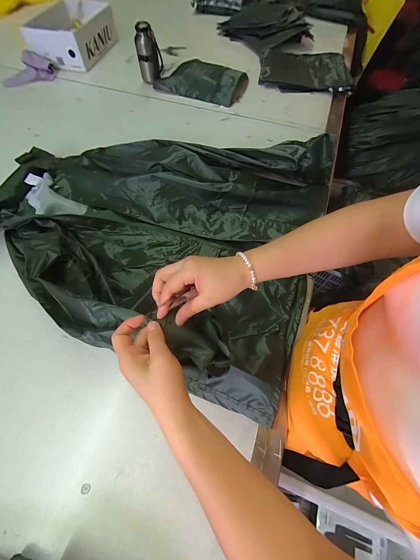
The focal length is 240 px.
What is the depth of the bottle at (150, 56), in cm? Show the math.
Opposite edges: (140, 20), (153, 84)
Actual size ~ 24.5 cm
Apparent size = sqrt((153 - 140)**2 + (84 - 20)**2) = 65 px
Distance = focal length * actual size / apparent size = 240 * 24.5 / 65 = 90.5 cm
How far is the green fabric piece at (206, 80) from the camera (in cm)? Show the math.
Opposite edges: (160, 78), (242, 97)
Actual size ~ 32.6 cm
Apparent size = sqrt((242 - 160)**2 + (97 - 78)**2) = 84 px
Distance = focal length * actual size / apparent size = 240 * 32.6 / 84 = 93.1 cm
